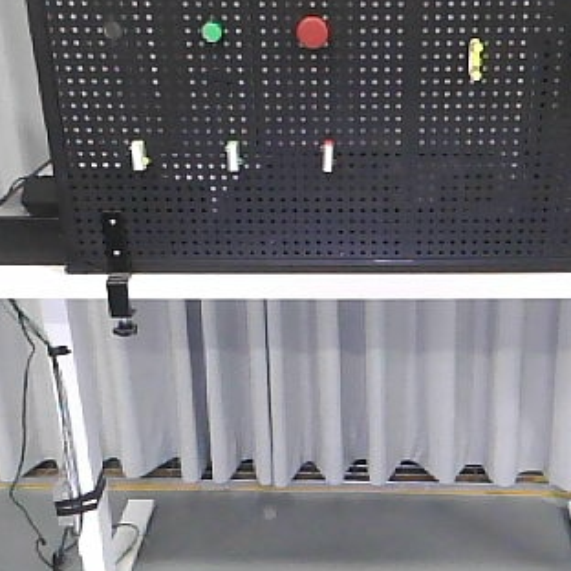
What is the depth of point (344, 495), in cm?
226.1
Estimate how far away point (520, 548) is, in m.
2.064
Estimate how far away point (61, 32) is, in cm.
114.8
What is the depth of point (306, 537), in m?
2.118
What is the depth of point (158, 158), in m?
1.216
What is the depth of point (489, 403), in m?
2.142
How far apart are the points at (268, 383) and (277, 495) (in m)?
0.294
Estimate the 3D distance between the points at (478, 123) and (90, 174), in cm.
52.8
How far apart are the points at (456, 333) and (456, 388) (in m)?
0.147
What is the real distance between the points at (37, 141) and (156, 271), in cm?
86.7
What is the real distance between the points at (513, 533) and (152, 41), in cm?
140.0
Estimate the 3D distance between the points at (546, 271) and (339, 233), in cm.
29.3
